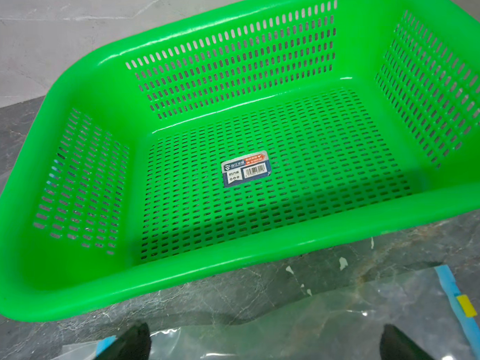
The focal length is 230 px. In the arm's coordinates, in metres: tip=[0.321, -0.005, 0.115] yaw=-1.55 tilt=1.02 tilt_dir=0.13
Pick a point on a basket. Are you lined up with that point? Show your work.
Basket: pixel (387, 122)
Spot straight below the gripper: (289, 344)
Gap right in the picture ≈ 0.116 m
Gap up in the picture ≈ 0.198 m
Picture right, in the arm's axes = (cos(yaw), sin(yaw)) = (cos(-1.55), sin(-1.55)) = (0.021, -1.000)
Picture up, in the arm's axes = (-sin(yaw), cos(yaw)) = (1.000, 0.021)
Move = gap right × picture right + gap up × picture up = 0.116 × (0.021, -1.000) + 0.198 × (1.000, 0.021) = (0.200, -0.112) m
Target = tip + move = (0.321, -0.005) + (0.200, -0.112) = (0.521, -0.117) m
Distance to move = √(0.200² + (-0.112)²) = 0.229 m
Lined up (within 0.02 m)? 0.229 ≥ 0.02, so no
